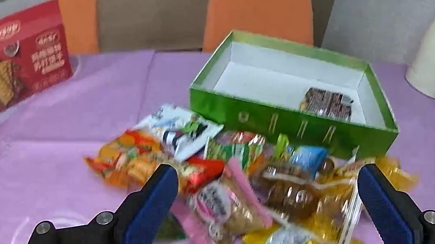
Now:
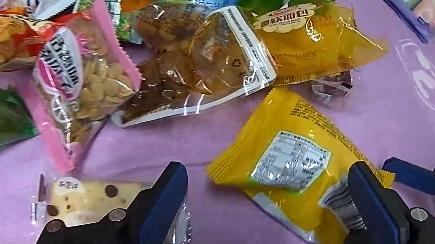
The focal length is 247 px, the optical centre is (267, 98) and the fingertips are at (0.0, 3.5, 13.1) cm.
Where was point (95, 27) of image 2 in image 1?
[235, 183]
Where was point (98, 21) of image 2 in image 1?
[238, 180]
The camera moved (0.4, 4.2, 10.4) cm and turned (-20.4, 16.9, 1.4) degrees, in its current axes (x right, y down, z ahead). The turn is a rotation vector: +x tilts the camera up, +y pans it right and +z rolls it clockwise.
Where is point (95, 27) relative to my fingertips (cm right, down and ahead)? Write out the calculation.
Match in image 1: (235, 183)
Lens distortion: too large to triangulate
Depth ≈ 11.1 cm
Right of the camera ≈ -9.8 cm
Down from the camera ≈ -4.0 cm
Offset = (right, down, depth) − fingertips = (-9.8, -4.0, 11.1) − (0.0, 3.5, 13.1) = (-9.8, -7.5, -2.0) cm
Between the fingers? no
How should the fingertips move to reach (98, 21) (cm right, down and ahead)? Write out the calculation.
Match in image 1: (238, 180)
Lens distortion: too large to triangulate
Depth ≈ 11.6 cm
Right of the camera ≈ -10.0 cm
Down from the camera ≈ -4.6 cm
Offset = (right, down, depth) − fingertips = (-10.0, -4.6, 11.6) − (0.0, 3.5, 13.1) = (-10.0, -8.1, -1.5) cm
Between the fingers? no
